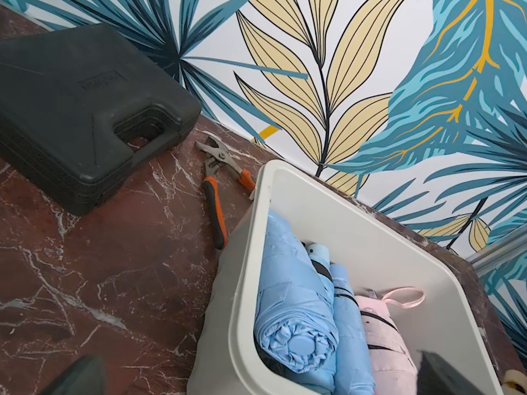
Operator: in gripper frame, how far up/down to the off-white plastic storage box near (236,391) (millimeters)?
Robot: Shift 123 millimeters down.
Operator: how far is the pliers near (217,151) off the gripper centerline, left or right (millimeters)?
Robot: 63 millimeters to the left, more or less.
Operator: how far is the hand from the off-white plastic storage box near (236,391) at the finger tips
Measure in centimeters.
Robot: I'd put it at 14.3 centimeters.
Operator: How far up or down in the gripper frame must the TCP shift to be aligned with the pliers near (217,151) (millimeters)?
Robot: The gripper should go 105 millimeters down.
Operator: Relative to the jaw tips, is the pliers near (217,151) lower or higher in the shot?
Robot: In the shot, the pliers near (217,151) appears higher than the jaw tips.
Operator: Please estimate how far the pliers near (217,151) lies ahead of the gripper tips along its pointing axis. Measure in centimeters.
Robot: That'd be 42.6 centimeters.
